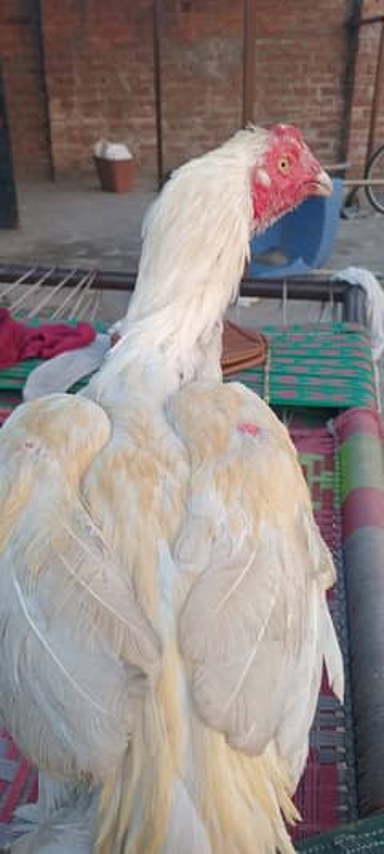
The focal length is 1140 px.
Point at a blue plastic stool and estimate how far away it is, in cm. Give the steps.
Position in the image: (300, 237)
Edge pixels: (250, 277), (343, 188)
Span in the image = sqrt((343 - 250)^2 + (277 - 188)^2) = 129 px
Real span ≈ 38.0 cm
Distance = focal length * real span / span in the image = 1140 * 38.0 / 129 = 335.8 cm
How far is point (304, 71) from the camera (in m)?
4.58
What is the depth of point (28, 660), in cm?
104.8
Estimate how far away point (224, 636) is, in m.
1.05
